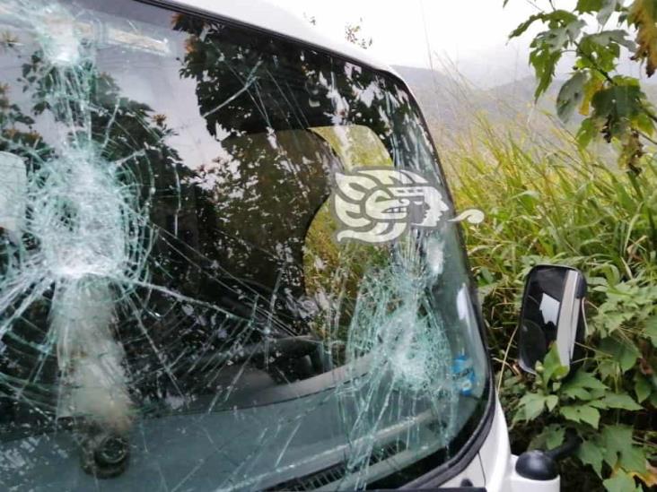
How far is the broad green leaf at pixel x=616, y=401 away from the spot at x=576, y=297? Answer: 1.9 feet
What's the range from the camera to the broad green leaf at pixel x=616, y=401? Answer: 8.4 feet
What's the distance from my viewpoint to the green leaf at pixel x=544, y=68? Answer: 9.4 feet
Kindly provide the distance between the green leaf at pixel x=544, y=68 and the mirror housing at pixel x=552, y=315. Answer: 3.3 feet
Could you estimate how far the mirror housing at pixel x=552, y=315 is from the camera? Answer: 7.0 feet
Estimate the camera's range to the spot at x=576, y=297. Answer: 6.9 feet
camera to the spot at x=278, y=29 distance pls Answer: 6.5 feet
